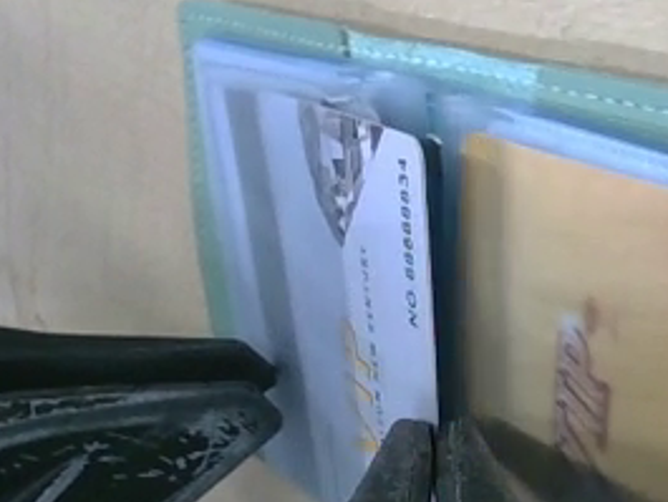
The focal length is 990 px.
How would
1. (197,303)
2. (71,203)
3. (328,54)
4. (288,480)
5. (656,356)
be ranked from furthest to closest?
(71,203) → (197,303) → (288,480) → (328,54) → (656,356)

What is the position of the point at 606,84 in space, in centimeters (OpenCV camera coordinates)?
(3.6, -2.2, 13.0)

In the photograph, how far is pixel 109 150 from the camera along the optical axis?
27.8 cm

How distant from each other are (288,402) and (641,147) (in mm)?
110

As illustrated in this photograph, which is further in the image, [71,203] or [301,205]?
[71,203]

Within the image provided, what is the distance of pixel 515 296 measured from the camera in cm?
14.8

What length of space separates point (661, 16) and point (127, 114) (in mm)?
169

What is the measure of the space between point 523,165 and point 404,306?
0.034m

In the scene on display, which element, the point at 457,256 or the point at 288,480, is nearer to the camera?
the point at 457,256

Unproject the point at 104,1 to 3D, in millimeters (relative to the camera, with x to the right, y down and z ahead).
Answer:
(-56, -62, 260)

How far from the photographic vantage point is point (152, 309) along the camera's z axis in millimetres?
278

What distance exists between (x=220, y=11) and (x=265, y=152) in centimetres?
3.4

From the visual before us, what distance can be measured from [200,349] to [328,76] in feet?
0.204

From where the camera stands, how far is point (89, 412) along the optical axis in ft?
0.599

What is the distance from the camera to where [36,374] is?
19.6 centimetres

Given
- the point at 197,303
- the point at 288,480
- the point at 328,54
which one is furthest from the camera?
the point at 197,303

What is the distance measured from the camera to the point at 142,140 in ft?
0.850

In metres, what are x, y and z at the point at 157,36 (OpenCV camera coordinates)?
(-0.040, -0.049, 0.239)

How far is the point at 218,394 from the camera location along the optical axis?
190 mm

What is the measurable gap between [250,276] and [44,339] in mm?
43

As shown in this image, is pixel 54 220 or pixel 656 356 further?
pixel 54 220

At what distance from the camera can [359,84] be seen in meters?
0.170

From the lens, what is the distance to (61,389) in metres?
0.198
